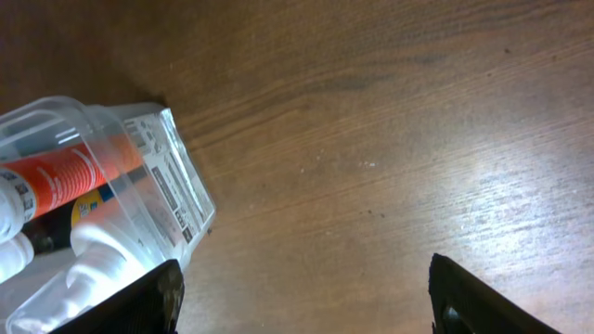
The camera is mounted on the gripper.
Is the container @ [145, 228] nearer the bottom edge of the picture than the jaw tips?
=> no
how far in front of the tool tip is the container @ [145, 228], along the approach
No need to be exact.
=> 68 millimetres
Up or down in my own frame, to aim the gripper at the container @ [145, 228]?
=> down
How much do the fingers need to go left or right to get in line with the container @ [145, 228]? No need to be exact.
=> left: 85 millimetres
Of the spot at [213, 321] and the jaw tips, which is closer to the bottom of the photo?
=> the spot at [213, 321]
